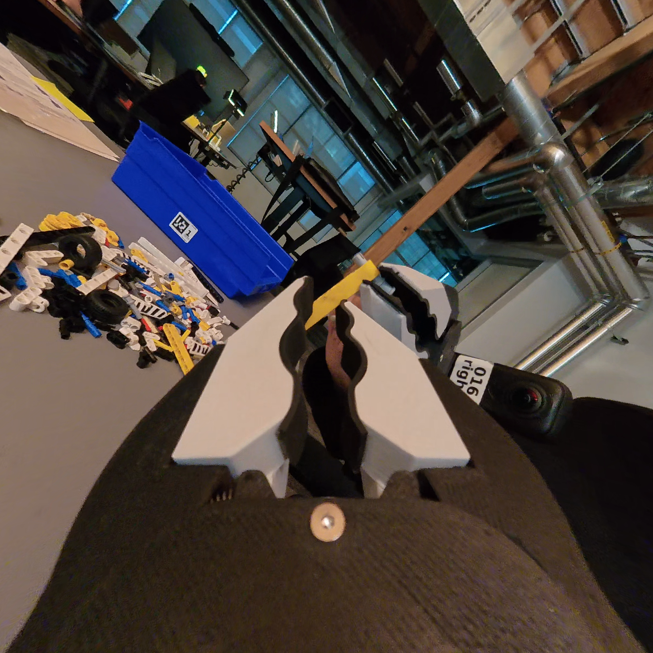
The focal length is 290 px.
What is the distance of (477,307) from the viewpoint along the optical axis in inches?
134.72

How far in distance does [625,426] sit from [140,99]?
8.447 ft

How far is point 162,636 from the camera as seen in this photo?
40mm

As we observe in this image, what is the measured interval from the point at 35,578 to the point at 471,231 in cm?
454.4

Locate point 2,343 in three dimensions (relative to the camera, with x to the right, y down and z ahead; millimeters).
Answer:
(-191, 10, 178)

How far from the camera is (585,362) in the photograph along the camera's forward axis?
256.3cm

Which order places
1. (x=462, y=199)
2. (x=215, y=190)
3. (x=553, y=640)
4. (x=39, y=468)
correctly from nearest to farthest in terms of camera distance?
(x=553, y=640), (x=39, y=468), (x=215, y=190), (x=462, y=199)

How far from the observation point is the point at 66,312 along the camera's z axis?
221mm

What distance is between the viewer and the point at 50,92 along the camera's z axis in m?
0.544

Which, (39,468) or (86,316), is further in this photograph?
(86,316)

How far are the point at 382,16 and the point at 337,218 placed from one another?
363.4 centimetres

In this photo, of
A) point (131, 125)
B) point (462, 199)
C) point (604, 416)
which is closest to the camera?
point (604, 416)

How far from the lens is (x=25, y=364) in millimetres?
179

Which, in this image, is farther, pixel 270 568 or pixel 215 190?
pixel 215 190

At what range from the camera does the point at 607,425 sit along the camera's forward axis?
259 mm

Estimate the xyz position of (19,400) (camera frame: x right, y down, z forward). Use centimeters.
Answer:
(-16.7, 4.0, 16.4)

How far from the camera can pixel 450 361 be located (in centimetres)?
24.3

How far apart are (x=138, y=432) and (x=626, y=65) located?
3072mm

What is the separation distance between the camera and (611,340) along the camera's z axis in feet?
8.333

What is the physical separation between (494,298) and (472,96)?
198.6 centimetres

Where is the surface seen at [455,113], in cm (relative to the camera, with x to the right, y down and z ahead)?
(156.3, -256.6, 343.8)

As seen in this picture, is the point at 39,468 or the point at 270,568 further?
the point at 39,468

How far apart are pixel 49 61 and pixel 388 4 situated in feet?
11.533
